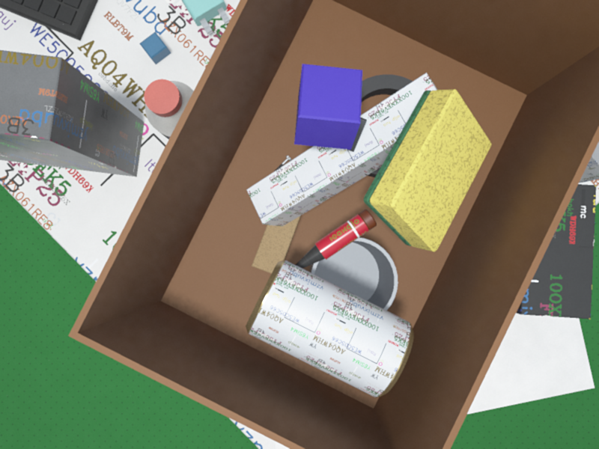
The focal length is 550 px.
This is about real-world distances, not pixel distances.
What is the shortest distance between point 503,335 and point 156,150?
400mm

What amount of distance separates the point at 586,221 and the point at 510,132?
0.125 m

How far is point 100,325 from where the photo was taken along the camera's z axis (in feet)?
1.344

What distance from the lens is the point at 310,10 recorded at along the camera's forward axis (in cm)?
59.8

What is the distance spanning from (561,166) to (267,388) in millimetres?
287

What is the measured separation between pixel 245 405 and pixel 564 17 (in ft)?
1.256

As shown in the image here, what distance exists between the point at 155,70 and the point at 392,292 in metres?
0.349

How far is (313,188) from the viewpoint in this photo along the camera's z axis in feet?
1.658

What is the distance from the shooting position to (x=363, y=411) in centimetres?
54.4

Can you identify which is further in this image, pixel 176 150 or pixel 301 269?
pixel 301 269

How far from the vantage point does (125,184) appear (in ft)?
1.955

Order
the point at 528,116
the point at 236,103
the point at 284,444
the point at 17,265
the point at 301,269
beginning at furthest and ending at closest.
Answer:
the point at 17,265, the point at 528,116, the point at 236,103, the point at 301,269, the point at 284,444

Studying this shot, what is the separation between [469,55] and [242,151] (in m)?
0.256

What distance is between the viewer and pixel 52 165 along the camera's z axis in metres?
0.578

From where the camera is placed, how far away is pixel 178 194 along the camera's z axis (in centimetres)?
44.9

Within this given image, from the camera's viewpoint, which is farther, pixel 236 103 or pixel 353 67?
pixel 353 67

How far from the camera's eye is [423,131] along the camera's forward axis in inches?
16.62

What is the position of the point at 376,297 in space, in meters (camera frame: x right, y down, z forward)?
(0.076, 0.073, 0.552)

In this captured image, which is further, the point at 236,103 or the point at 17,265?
the point at 17,265

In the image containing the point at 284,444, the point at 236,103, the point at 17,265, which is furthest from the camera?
the point at 17,265

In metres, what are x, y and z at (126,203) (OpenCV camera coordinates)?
(-0.185, -0.022, 0.595)

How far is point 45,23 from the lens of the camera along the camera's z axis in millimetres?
590

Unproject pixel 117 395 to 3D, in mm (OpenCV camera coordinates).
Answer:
(-388, 365, 1182)
